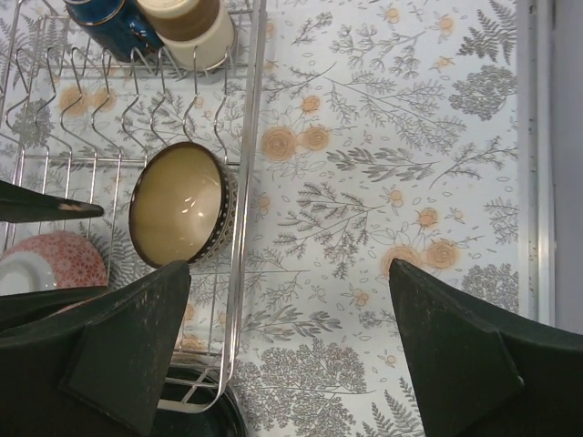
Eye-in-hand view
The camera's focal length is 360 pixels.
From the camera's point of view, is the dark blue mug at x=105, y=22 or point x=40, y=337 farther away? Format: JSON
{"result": "dark blue mug at x=105, y=22"}
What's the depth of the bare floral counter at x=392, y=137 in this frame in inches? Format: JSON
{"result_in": 14.7}
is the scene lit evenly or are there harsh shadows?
fairly even, soft light
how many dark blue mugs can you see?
just one
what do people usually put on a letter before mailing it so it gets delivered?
a postage stamp
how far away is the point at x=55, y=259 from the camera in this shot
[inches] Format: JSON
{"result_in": 13.4}
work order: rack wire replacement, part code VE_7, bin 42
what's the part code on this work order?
VE_7
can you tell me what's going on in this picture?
a dark gripper hovers over a wire dish rack holding some cups and a bowl, next to an open stretch of surface printed with leaves and flowers.
